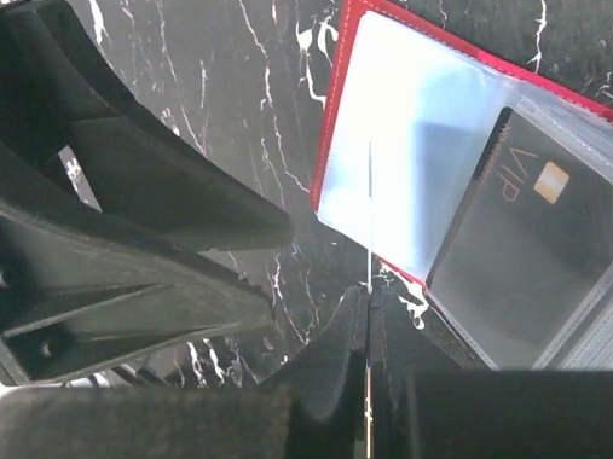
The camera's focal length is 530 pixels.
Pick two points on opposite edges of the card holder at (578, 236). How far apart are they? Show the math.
Real size ≈ 9.6 cm
Edge pixels: (459, 333), (578, 96)
Apparent size = sqrt((578 - 459)^2 + (333 - 96)^2) = 265 px
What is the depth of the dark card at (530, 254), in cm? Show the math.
Real size ≈ 5.7 cm
Edge pixels: (460, 207), (605, 304)
Apparent size = sqrt((605 - 460)^2 + (304 - 207)^2) = 174 px
Distance = focal length * real size / apparent size = 530 * 5.7 / 174 = 17.4 cm
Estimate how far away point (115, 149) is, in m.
0.190
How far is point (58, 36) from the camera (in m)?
0.175
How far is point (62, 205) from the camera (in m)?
0.147
